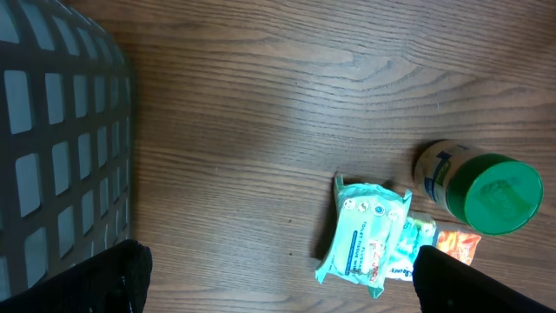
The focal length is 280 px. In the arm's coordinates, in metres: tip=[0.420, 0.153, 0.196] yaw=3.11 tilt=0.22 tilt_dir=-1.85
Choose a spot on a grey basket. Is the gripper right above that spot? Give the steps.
Grey basket: at (66, 74)
Going straight down, the gripper lands at: (267, 143)
Gap right in the image: about -0.105 m
Gap up in the image: about 0.062 m
Image right, in the arm's axes = (cos(yaw), sin(yaw)) = (cos(3.11), sin(3.11)) = (-1.000, 0.032)
Image up, in the arm's axes = (-sin(yaw), cos(yaw)) = (-0.032, -1.000)
Move = gap right * image right + gap up * image up = -0.105 * (-1.000, 0.032) + 0.062 * (-0.032, -1.000) = (0.103, -0.065) m
Target = tip + move = (0.420, 0.153) + (0.103, -0.065) = (0.523, 0.088) m
Distance to move = sqrt(0.103^2 + (-0.065)^2) = 0.122 m
Lined up (within 0.02 m)? 0.122 >= 0.02, so no
